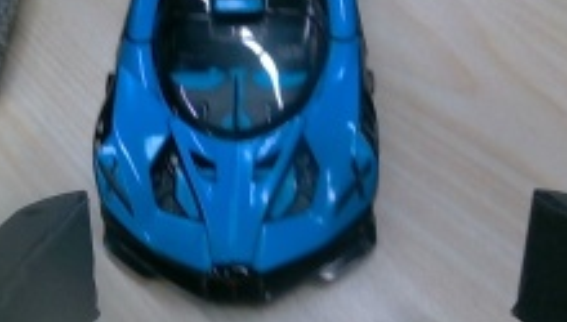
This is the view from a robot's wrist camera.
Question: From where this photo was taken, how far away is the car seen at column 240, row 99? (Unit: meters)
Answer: 0.135 m

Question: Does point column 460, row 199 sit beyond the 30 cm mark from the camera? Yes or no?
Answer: no

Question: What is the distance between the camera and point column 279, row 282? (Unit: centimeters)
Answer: 12.5 cm

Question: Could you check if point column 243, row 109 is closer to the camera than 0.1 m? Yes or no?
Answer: no

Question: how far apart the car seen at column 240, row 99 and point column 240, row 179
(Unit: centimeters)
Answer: 2.0 cm

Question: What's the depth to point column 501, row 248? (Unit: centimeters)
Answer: 14.2 cm

